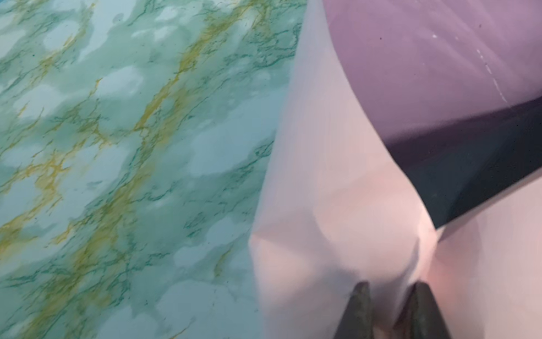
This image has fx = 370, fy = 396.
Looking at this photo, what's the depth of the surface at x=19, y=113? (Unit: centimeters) 33.2 centimetres.
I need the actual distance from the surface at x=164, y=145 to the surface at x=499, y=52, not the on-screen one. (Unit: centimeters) 23.7 centimetres.
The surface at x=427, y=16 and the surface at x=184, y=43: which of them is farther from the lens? The surface at x=184, y=43.
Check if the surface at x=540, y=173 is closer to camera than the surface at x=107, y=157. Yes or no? Yes.
